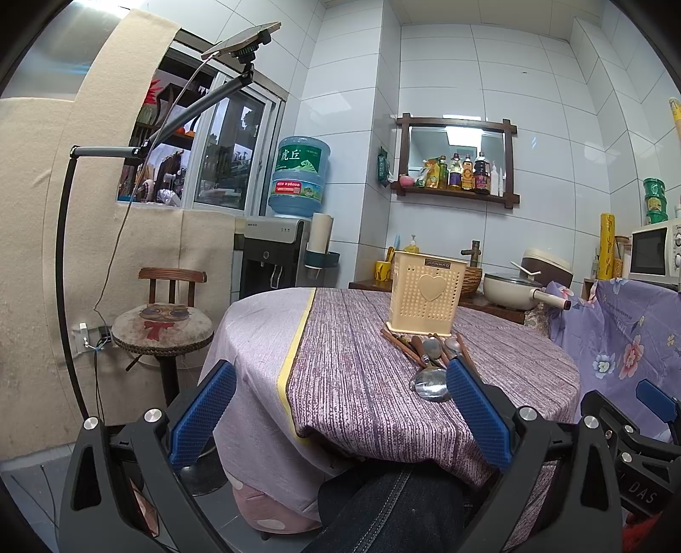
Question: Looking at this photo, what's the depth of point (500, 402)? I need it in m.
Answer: 0.07 meters.

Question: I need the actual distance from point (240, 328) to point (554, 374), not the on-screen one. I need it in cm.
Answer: 54 centimeters.

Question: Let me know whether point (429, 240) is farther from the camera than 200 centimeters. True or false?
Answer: False.

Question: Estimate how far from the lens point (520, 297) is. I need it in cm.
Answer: 85 centimeters.

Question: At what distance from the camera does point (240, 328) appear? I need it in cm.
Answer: 40 centimeters.

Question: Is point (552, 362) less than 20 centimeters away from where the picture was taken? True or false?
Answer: False.

